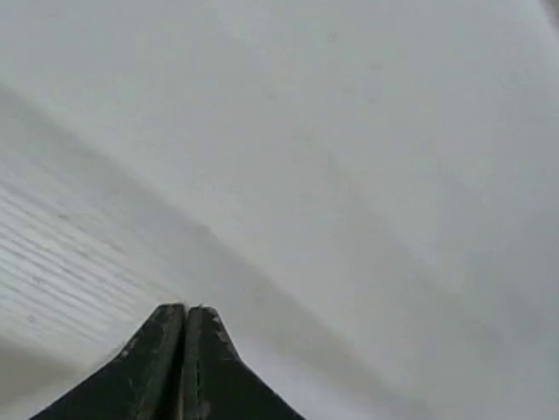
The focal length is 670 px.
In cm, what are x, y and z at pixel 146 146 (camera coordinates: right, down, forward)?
(-6.4, -3.0, 31.6)

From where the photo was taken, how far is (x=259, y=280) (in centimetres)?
36.6

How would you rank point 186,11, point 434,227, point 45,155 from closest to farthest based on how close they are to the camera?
point 45,155
point 186,11
point 434,227

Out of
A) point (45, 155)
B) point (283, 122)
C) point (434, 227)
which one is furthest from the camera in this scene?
point (434, 227)

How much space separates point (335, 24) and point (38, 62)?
0.653 feet

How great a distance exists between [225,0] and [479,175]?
26.8 cm

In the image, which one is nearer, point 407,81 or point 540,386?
point 407,81

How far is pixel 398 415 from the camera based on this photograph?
456 millimetres

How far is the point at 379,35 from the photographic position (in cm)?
44.7

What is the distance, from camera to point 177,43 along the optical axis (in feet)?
1.085

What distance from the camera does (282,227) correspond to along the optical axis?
37.9 centimetres

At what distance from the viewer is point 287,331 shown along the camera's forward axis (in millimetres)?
380

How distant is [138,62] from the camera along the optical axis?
12.34 inches

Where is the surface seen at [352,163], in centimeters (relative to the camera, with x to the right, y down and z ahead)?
(4.4, -2.8, 42.4)

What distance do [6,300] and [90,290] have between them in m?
0.040

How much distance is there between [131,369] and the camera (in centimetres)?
10.0

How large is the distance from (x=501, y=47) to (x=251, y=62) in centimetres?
27.9

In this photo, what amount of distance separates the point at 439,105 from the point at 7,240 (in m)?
0.334

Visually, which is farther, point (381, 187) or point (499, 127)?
point (499, 127)

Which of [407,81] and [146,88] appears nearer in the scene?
[146,88]

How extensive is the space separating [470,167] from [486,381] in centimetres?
16.9

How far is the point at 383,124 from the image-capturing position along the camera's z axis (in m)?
0.449

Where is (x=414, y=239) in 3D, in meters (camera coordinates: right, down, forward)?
(0.091, 0.021, 0.471)
